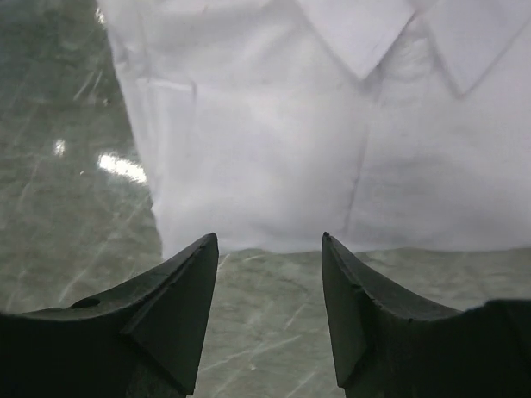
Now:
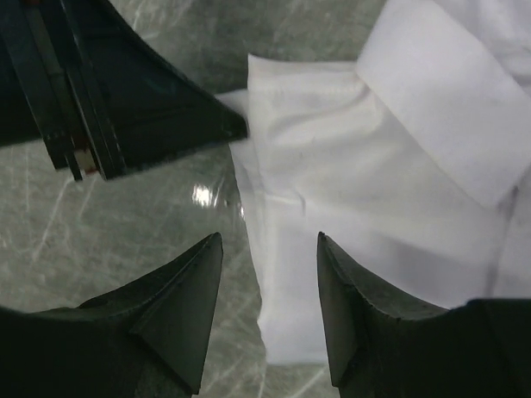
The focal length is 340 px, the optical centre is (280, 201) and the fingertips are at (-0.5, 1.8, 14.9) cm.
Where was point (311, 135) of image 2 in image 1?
[202, 3]
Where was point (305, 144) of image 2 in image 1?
[195, 14]
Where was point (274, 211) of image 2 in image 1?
[165, 93]
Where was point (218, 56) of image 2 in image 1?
out of view
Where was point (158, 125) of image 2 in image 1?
out of view
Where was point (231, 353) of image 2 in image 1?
[121, 268]
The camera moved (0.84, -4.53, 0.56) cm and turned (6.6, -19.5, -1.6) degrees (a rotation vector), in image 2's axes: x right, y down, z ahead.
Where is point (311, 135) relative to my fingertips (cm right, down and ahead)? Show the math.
Match in image 1: (202, 3)
Lens distortion: small
Without the rotation = (202, 3) rotated by (-6.6, 19.5, 1.6) degrees = (325, 55)
Parallax in y = 55 - 135 = -80 px
Pixels from centre = 55 - 201 = -146 px
Depth = (focal length * move down - pixels from centre * move ahead) / parallax = (340 * (-4.53) - (-146) * 0.56) / (-80) = (-1540.2 - (-81.76)) / (-80) = -1458.44 / (-80) = 18.2 cm
Right of the camera = (x - centre x) * depth / focal length = (311 - 280) * 18.2 / 340 = 1.7 cm
Down from the camera = (y - centre y) * depth / focal length = (135 - 201) * 18.2 / 340 = -3.5 cm
Offset = (right, down, depth) - fingertips = (1.7, -3.5, 18.2) - (-0.5, 1.8, 14.9) = (2.2, -5.3, 3.3) cm
Between the fingers? no
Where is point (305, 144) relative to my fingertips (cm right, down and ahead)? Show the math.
Match in image 1: (195, 14)
Lens distortion: small
Without the rotation = (195, 14) rotated by (-6.6, 19.5, 1.6) degrees = (318, 65)
Parallax in y = 65 - 144 = -79 px
Pixels from centre = 65 - 201 = -136 px
Depth = (focal length * move down - pixels from centre * move ahead) / parallax = (340 * (-4.53) - (-136) * 0.56) / (-79) = (-1540.2 - (-76.16)) / (-79) = -1464.04 / (-79) = 18.5 cm
Right of the camera = (x - centre x) * depth / focal length = (305 - 280) * 18.5 / 340 = 1.4 cm
Down from the camera = (y - centre y) * depth / focal length = (144 - 201) * 18.5 / 340 = -3.1 cm
Offset = (right, down, depth) - fingertips = (1.4, -3.1, 18.5) - (-0.5, 1.8, 14.9) = (1.9, -4.9, 3.6) cm
Between the fingers? no
